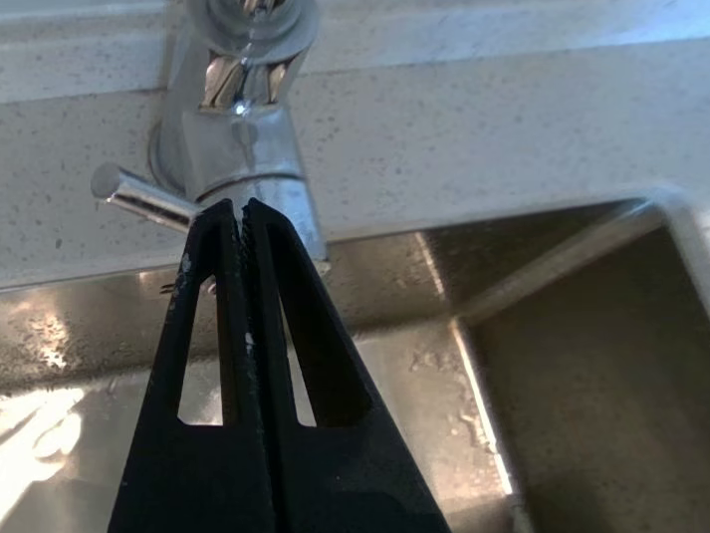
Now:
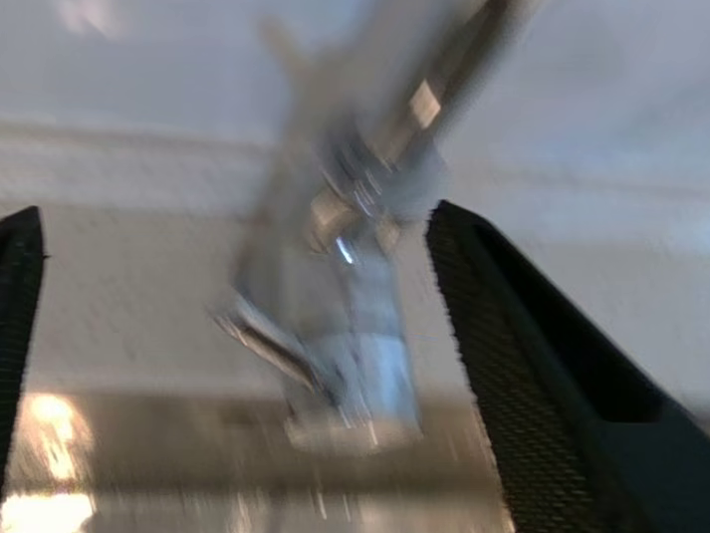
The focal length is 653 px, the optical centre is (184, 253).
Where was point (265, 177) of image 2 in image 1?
[159, 45]
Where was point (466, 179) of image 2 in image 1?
[356, 12]
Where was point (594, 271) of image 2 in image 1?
[499, 84]
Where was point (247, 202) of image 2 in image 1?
[148, 73]
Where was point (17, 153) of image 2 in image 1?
out of view
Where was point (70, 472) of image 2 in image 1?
[37, 364]
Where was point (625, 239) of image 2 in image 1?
[527, 47]
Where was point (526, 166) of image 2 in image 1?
out of view
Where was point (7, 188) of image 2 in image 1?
out of view
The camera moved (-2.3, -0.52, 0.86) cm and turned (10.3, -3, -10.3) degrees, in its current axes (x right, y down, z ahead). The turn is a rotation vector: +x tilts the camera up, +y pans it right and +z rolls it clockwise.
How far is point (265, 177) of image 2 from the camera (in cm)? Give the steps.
In image 1: (159, 45)
Lens distortion: small
Corrected for the turn = (159, 45) rotated by (-10.3, 3, 10.3) degrees = (219, 170)
Disparity in x = 219 - 265 = -46 px
Pixels from centre = 219 - 184 = 35 px
Depth = (focal length · move right - pixels from centre · move ahead) / disparity = (653 · (-2.3) - 35 · 0.86) / (-46) = (-1501.9 - 30.1) / (-46) = -1532 / (-46) = 33.3 cm
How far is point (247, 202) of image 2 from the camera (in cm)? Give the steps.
In image 1: (148, 73)
Lens distortion: small
Corrected for the turn = (148, 73) rotated by (-10.3, 3, 10.3) degrees = (204, 194)
Disparity in x = 204 - 247 = -43 px
Pixels from centre = 204 - 184 = 20 px
Depth = (focal length · move right - pixels from centre · move ahead) / disparity = (653 · (-2.3) - 20 · 0.86) / (-43) = (-1501.9 - 17.2) / (-43) = -1519.1 / (-43) = 35.3 cm
